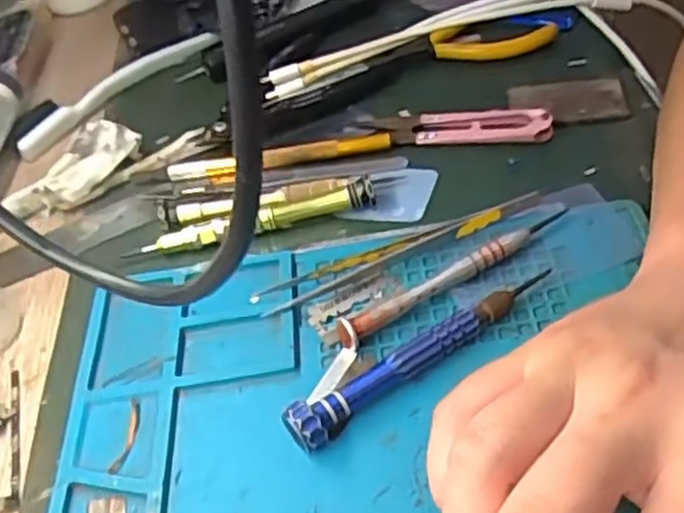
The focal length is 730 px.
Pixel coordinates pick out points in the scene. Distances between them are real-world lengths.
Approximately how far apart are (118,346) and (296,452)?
0.311ft

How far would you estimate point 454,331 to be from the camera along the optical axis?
274 mm

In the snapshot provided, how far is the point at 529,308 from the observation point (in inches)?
11.43

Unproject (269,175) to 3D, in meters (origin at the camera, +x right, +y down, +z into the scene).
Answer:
(-0.035, -0.039, 0.384)

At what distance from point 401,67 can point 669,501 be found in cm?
32.1

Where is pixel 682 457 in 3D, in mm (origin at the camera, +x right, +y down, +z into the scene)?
(83, 49, 165)

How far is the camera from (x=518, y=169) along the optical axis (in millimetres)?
360

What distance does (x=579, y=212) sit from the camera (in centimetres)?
32.3

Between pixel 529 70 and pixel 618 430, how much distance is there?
0.293 m

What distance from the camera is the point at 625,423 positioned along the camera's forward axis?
6.65 inches

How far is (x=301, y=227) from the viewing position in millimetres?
356

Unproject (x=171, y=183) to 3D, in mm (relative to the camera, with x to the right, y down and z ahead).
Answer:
(-86, -36, 396)

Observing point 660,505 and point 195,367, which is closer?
point 660,505

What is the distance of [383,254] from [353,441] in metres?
0.092

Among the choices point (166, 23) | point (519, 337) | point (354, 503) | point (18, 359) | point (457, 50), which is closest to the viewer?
point (354, 503)

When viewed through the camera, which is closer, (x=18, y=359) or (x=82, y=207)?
(x=18, y=359)

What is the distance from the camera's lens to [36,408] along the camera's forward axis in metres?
0.299

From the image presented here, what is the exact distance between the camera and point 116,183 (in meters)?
0.397

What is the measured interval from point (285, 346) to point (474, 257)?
87 millimetres

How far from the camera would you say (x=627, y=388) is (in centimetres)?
17.6

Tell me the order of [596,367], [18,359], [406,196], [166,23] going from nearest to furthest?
[596,367] → [18,359] → [406,196] → [166,23]

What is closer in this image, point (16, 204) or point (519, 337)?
point (519, 337)

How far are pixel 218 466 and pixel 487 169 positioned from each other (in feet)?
0.648
